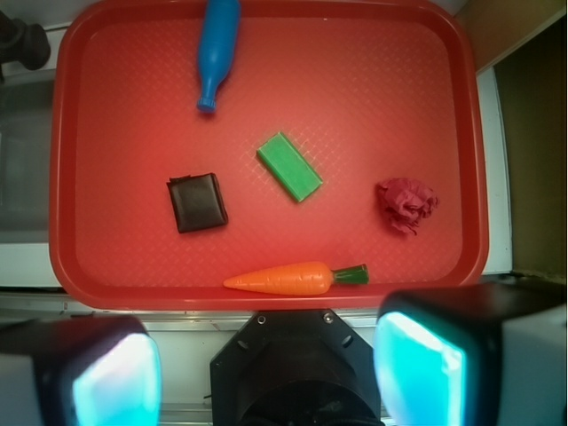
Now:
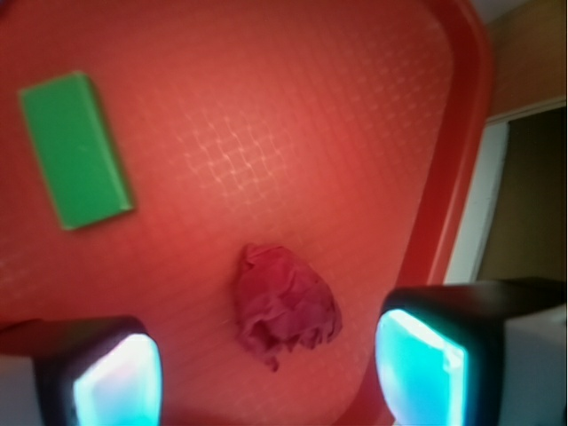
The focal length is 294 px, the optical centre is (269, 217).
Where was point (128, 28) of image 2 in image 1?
[285, 105]
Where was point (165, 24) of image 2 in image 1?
[299, 96]
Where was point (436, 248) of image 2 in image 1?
[474, 150]
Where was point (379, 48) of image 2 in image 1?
[402, 59]
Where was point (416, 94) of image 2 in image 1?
[432, 74]
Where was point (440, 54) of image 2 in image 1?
[436, 47]
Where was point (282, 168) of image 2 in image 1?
[378, 141]
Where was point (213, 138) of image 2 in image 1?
[341, 140]
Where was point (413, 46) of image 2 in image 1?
[419, 49]
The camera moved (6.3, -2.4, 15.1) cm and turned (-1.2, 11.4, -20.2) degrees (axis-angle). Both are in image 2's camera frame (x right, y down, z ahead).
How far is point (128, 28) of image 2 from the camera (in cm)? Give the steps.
Same point in image 1: (285, 105)
Lens distortion: too large to triangulate
Depth by eye: about 12.8 cm
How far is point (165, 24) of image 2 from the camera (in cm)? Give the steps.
Same point in image 1: (299, 96)
Lens distortion: too large to triangulate
Depth by eye: about 13.2 cm
